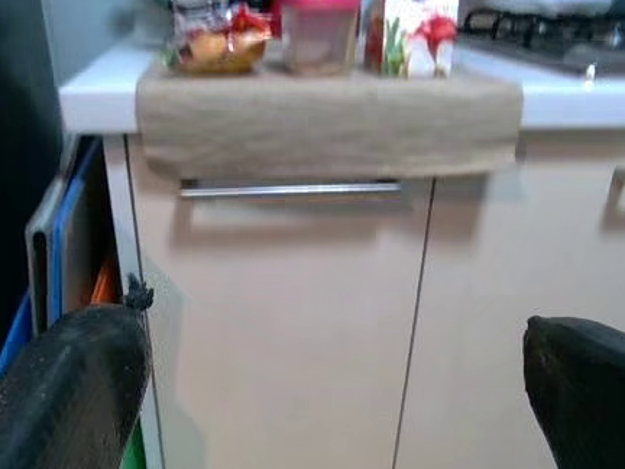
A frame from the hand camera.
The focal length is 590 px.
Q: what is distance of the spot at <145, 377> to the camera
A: Approximately 10.0 centimeters.
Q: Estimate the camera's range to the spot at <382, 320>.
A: Approximately 65.1 centimeters.
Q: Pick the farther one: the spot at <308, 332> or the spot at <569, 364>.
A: The spot at <308, 332>.
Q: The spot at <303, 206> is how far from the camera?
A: Approximately 57.6 centimeters.
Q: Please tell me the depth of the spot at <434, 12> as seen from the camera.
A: Approximately 56.6 centimeters.
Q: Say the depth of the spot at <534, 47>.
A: Approximately 74.3 centimeters.
